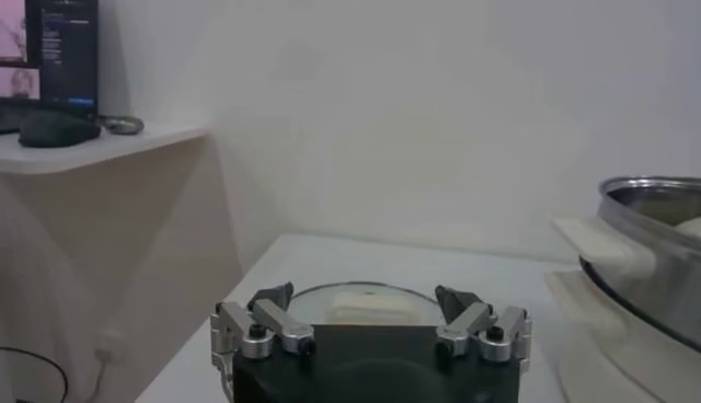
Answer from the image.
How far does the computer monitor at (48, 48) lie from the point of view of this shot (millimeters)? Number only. 684
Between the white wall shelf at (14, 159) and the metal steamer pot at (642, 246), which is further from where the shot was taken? white wall shelf
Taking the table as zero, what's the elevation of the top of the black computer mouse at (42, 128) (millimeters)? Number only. 240
